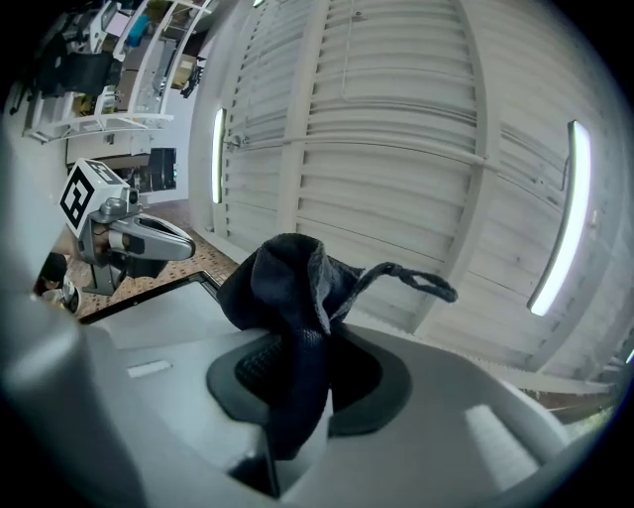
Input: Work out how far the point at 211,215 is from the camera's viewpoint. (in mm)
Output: 2122 mm
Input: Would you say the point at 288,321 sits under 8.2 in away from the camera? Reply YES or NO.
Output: YES
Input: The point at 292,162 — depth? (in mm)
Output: 1159 mm
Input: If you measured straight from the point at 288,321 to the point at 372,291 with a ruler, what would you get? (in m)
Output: 1.285 m
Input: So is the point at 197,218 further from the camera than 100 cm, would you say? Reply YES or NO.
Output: YES
